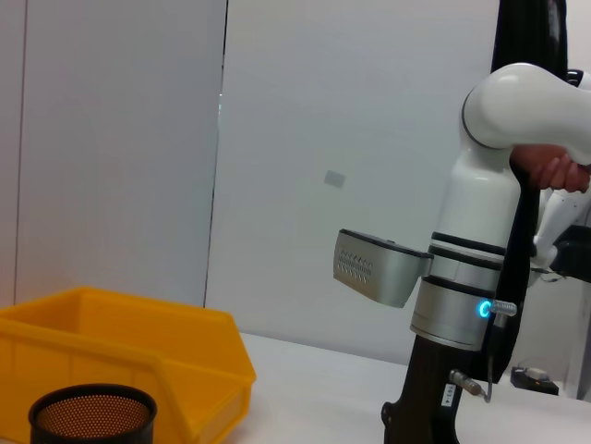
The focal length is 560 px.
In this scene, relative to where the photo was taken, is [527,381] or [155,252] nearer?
[155,252]

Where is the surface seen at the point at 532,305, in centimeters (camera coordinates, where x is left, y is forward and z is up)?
(-105.4, 246.5, -35.1)

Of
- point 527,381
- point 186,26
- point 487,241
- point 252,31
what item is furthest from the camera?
point 527,381

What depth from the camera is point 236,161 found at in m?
0.903

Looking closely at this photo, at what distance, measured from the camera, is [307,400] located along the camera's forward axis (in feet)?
2.226

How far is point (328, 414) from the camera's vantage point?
0.646 m

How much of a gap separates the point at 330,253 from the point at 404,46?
324 mm

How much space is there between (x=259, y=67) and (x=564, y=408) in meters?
0.643

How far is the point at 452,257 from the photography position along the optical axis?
45.2 cm

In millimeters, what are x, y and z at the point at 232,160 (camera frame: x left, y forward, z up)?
(92, 905, 104)

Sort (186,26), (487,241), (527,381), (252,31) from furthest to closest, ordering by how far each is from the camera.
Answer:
(527,381) → (252,31) → (186,26) → (487,241)

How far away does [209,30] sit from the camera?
0.846 m

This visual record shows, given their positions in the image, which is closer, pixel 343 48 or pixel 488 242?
pixel 488 242

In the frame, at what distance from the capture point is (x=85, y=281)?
0.643 m

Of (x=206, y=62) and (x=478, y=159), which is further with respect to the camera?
(x=206, y=62)

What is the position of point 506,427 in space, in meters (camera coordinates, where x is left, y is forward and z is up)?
(-0.250, 0.655, -0.234)

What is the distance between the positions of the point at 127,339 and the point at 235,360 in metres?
0.123

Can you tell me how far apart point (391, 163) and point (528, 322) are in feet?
6.354

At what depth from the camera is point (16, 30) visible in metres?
0.505

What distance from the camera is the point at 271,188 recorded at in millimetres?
891

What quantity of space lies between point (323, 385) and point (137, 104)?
1.393ft

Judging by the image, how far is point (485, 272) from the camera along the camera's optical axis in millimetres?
448

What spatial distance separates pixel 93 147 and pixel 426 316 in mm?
401
